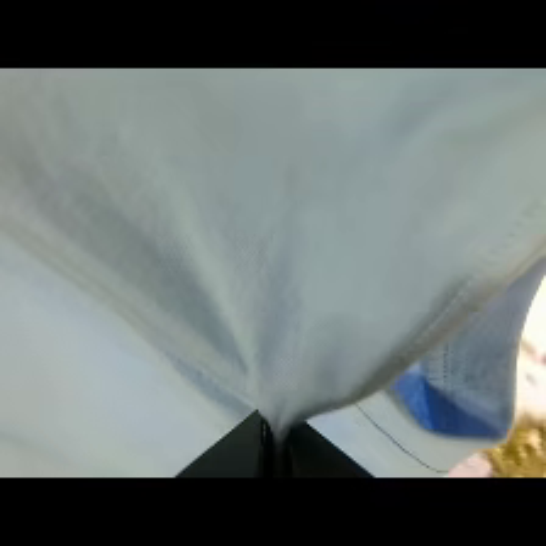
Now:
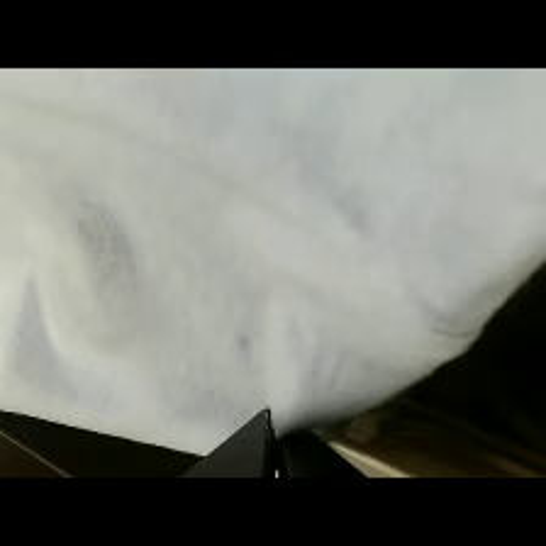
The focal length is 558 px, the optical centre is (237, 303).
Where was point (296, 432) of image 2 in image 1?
on the gripper
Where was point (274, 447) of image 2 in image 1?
on the gripper
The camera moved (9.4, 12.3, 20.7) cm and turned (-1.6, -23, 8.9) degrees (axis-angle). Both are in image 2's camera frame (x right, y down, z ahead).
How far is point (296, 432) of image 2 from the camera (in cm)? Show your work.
Match in image 1: it moves with the camera, so can't triangulate
Estimated depth ~ 14.2 cm
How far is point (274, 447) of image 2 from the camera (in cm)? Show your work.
Match in image 1: it moves with the camera, so can't triangulate
Estimated depth ~ 14.9 cm
